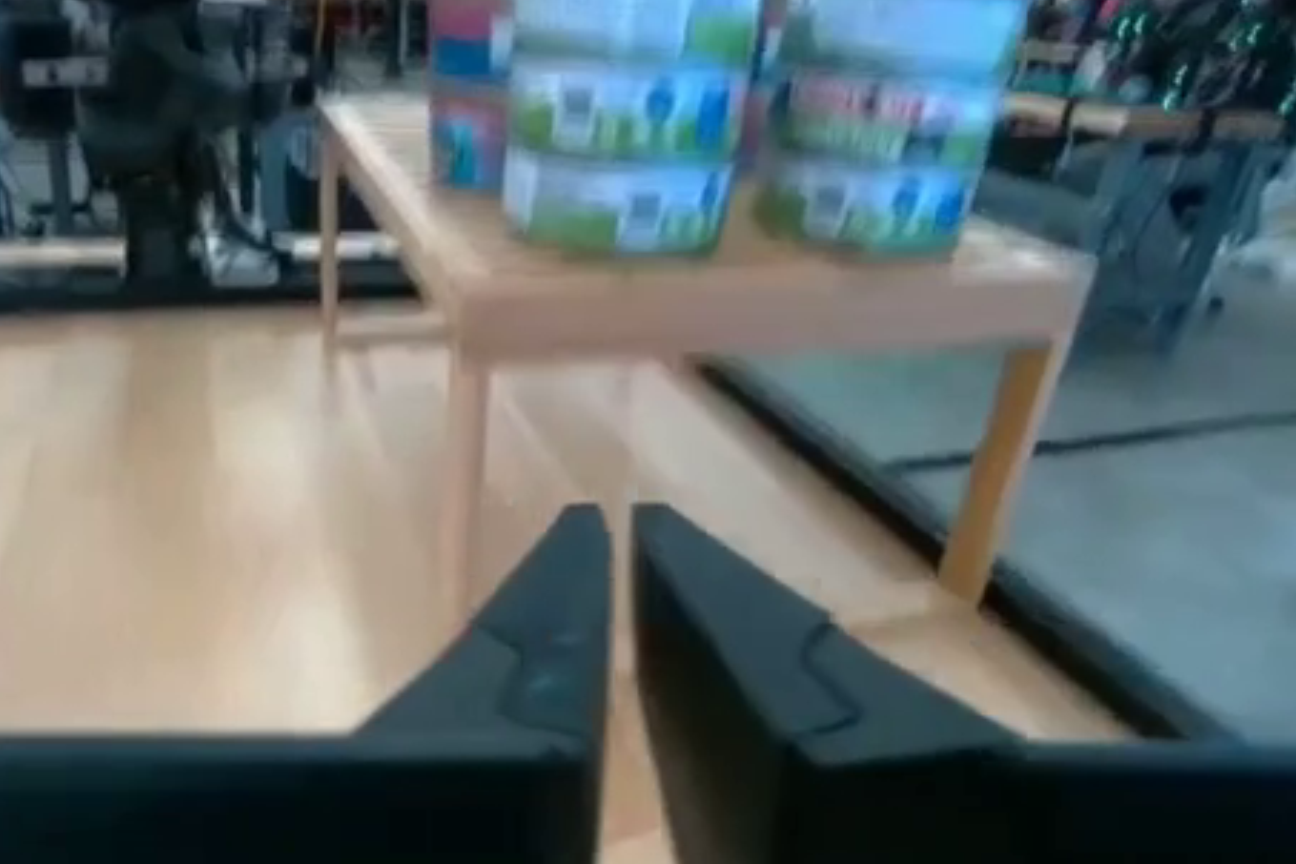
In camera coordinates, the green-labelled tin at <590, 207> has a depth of 313 mm.
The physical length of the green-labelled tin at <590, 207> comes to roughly 79 mm.
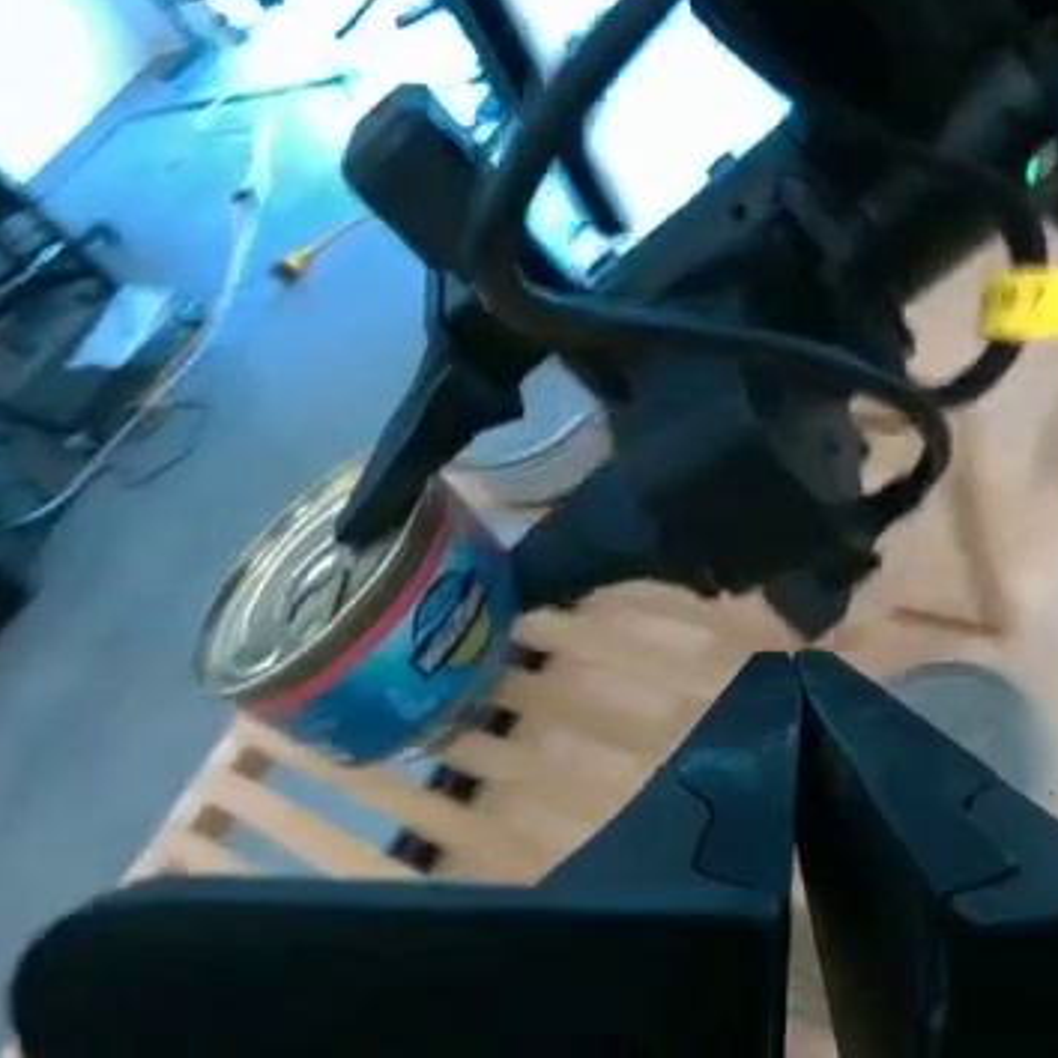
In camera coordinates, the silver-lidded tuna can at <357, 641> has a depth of 235 mm.
